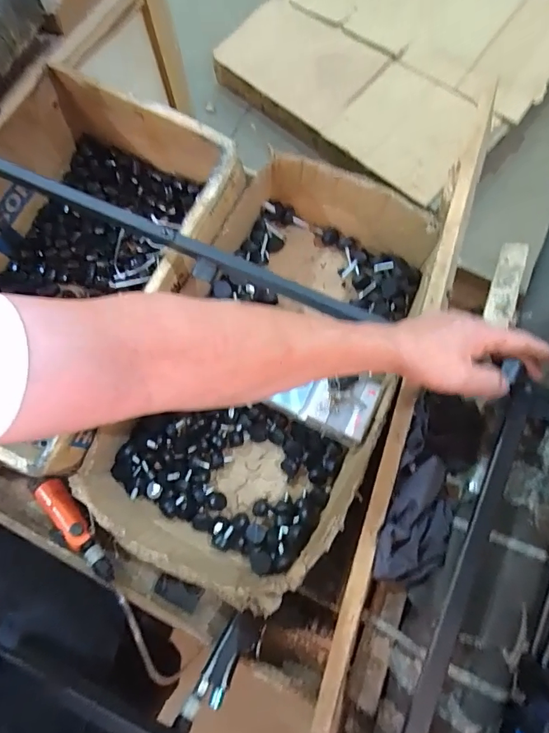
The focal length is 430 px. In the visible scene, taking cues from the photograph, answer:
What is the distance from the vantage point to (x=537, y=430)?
1.670 feet

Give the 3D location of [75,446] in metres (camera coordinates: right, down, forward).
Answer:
(-0.251, 0.100, 0.554)

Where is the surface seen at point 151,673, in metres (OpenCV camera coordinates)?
(-0.199, 0.497, 0.729)

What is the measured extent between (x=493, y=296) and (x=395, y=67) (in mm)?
1310

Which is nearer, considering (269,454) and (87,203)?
(87,203)

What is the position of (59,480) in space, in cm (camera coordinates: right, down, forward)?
(-34.5, 18.1, 70.8)

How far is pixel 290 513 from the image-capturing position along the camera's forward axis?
0.65 m

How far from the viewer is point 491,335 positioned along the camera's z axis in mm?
439

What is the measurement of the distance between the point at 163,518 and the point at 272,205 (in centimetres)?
54.0

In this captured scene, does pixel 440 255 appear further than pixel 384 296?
No

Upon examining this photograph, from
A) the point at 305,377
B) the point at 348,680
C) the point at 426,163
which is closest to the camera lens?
the point at 305,377

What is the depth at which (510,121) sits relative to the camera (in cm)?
139.3

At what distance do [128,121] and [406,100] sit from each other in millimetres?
1105

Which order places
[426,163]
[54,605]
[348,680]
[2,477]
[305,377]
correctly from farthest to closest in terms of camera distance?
[426,163] → [2,477] → [54,605] → [348,680] → [305,377]

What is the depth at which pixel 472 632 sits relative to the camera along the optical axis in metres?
0.46

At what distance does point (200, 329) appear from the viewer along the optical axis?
0.34 meters

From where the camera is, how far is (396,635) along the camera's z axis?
0.49 meters

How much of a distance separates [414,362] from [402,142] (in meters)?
1.21

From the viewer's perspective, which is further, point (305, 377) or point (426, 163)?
point (426, 163)

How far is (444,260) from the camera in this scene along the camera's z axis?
562 mm

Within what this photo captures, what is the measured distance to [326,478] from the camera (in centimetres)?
66.2

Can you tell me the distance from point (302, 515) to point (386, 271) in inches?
16.22

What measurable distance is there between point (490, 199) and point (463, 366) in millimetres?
1654
